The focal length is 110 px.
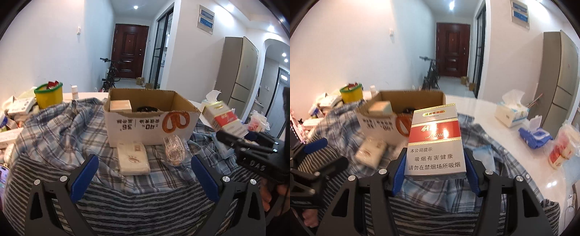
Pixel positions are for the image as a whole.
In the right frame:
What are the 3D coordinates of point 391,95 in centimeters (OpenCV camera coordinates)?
(-13.5, -8.0, 32.6)

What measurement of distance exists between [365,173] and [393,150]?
0.293 feet

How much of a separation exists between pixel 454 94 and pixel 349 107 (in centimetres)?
244.1

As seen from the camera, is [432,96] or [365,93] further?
[365,93]

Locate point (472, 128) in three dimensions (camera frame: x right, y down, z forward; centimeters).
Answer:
(11.0, 2.1, 30.8)

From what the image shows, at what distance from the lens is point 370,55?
85.0 centimetres

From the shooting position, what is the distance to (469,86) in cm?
297.7

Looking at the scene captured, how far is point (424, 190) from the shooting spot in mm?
174

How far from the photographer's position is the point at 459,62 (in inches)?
140.46

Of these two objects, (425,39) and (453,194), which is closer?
(453,194)

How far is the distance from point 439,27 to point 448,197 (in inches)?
174.75

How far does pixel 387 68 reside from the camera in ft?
3.91

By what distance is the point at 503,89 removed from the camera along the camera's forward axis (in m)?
1.37

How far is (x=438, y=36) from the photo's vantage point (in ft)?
10.34

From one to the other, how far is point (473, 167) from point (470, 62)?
3819 mm

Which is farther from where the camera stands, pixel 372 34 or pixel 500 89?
pixel 500 89

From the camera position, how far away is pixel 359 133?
0.30 metres
